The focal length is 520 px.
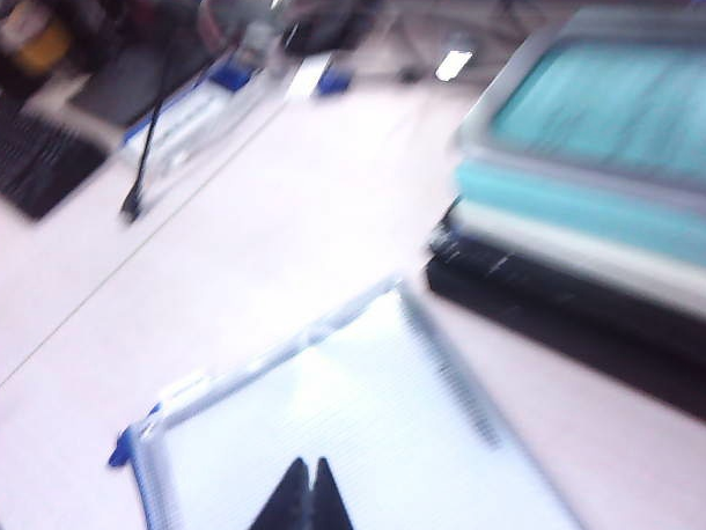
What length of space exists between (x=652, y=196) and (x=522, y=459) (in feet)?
0.524

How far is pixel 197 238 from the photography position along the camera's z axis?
0.539 metres

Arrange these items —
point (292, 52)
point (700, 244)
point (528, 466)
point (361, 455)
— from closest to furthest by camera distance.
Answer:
point (700, 244) < point (528, 466) < point (361, 455) < point (292, 52)

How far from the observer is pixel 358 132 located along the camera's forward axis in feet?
1.814

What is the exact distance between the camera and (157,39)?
2.880 feet

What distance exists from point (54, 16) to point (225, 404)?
0.820m

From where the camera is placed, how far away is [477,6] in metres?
0.490

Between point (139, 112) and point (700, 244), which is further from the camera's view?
point (139, 112)

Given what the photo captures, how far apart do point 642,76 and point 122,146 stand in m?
0.593

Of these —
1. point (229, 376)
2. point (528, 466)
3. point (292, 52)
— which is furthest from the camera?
point (292, 52)

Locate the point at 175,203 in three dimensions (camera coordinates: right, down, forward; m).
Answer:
(-0.198, -0.069, 0.593)

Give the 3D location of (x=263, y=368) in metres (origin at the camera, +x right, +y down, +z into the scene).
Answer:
(-0.069, 0.080, 0.407)

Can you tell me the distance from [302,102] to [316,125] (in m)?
0.058

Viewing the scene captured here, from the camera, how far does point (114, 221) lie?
0.614 meters

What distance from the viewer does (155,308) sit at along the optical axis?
49.6 cm

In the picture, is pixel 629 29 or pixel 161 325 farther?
pixel 161 325

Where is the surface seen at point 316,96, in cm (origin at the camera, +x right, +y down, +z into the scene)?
(-4.3, -19.9, 62.2)

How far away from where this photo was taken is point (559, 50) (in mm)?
356

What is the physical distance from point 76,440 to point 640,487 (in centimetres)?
40.6

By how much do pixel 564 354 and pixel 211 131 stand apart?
0.498m

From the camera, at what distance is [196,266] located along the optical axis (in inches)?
20.18

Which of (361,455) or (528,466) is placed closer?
(528,466)

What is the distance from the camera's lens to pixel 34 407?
0.474 meters
